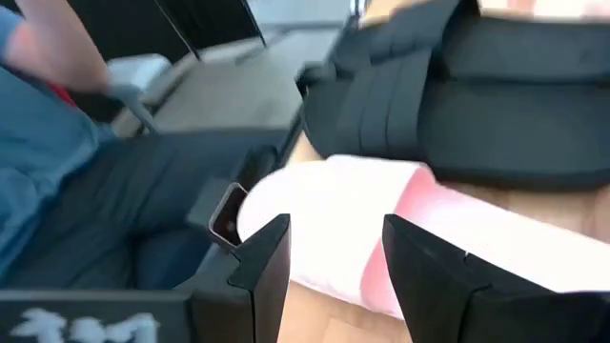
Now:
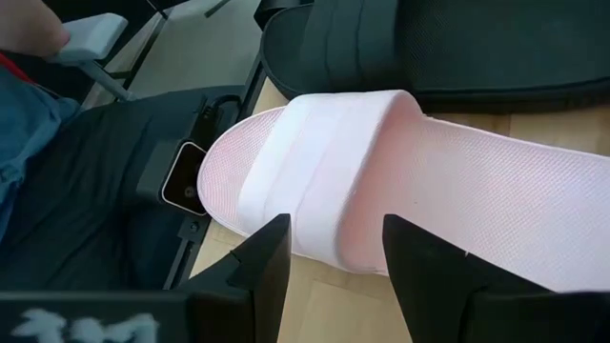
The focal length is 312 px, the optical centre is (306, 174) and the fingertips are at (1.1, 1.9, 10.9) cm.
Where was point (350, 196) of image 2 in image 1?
[376, 246]
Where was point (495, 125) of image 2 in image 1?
[496, 197]
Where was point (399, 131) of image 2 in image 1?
[416, 196]
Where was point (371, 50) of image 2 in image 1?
[398, 127]
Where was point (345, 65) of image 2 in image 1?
[375, 135]
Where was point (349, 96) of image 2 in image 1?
[376, 161]
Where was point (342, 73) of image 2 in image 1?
[372, 141]
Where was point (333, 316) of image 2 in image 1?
out of view
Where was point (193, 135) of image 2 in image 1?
[239, 178]
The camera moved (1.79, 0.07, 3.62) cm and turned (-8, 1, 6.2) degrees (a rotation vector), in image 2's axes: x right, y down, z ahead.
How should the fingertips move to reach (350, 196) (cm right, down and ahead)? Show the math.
Match in image 1: (376, 246)
Lens distortion: small
Corrected for the turn = (376, 246) rotated by (8, -1, -6.2) degrees = (374, 194)
Parallax in x = 374 - 350 = 24 px
Pixels from centre = 374 - 306 = 68 px
Depth = (focal length * move right - pixels from centre * move ahead) / parallax = (312 * 1.79 - 68 * 3.62) / 24 = (558.48 - 246.16) / 24 = 312.32 / 24 = 13.0 cm
Right of the camera = (x - centre x) * depth / focal length = (350 - 306) * 13.0 / 312 = 1.8 cm
Down from the camera = (y - centre y) * depth / focal length = (196 - 174) * 13.0 / 312 = 0.9 cm
From the fingertips = (right, down, depth) - fingertips = (1.8, 0.9, 13.0) - (1.1, 1.9, 10.9) = (0.7, -1.0, 2.1) cm
Between the fingers? no
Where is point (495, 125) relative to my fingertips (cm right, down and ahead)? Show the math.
Match in image 1: (496, 197)
Lens distortion: small
Corrected for the turn = (496, 197) rotated by (8, -1, -6.2) degrees = (488, 133)
Parallax in y = 133 - 125 = 8 px, too small to triangulate
Estimated depth: about 18.5 cm
Right of the camera = (x - centre x) * depth / focal length = (495 - 306) * 18.5 / 312 = 11.2 cm
Down from the camera = (y - centre y) * depth / focal length = (125 - 174) * 18.5 / 312 = -2.9 cm
From the fingertips = (right, down, depth) - fingertips = (11.2, -2.9, 18.5) - (1.1, 1.9, 10.9) = (10.1, -4.8, 7.6) cm
Between the fingers? no
